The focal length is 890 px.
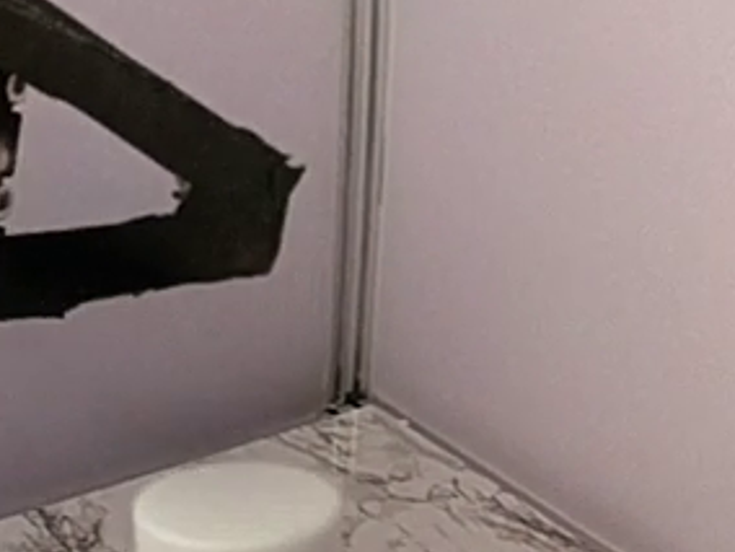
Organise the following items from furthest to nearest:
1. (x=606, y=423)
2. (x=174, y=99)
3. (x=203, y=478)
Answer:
1. (x=606, y=423)
2. (x=174, y=99)
3. (x=203, y=478)

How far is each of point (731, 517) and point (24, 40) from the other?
62.3cm

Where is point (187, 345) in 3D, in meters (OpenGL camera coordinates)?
(-0.166, -0.064, -0.815)

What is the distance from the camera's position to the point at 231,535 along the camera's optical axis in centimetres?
6.0

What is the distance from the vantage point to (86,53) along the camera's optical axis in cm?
12.7

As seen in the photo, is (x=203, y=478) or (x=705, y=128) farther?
(x=705, y=128)

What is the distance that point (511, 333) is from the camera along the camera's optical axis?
774mm

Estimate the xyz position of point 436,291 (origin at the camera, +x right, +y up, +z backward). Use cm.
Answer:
(6.4, -1.4, -84.1)

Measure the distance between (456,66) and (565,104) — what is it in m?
0.124

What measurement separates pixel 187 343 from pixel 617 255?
393 mm

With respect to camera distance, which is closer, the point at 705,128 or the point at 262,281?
the point at 705,128

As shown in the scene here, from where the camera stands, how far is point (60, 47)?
0.128 metres

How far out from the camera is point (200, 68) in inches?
29.60

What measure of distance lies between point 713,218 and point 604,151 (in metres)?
0.105

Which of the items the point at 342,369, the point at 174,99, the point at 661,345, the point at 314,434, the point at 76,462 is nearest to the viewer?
the point at 174,99

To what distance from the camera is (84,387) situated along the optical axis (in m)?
0.756

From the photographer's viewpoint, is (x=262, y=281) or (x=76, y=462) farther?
(x=262, y=281)

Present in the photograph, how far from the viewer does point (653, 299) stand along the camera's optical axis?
0.658 meters

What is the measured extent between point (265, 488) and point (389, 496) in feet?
2.278

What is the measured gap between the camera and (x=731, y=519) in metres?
0.618

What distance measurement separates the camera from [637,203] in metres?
0.656

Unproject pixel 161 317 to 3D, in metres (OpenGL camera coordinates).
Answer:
(-0.185, -0.036, -0.791)

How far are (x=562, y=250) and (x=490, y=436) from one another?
0.194 metres
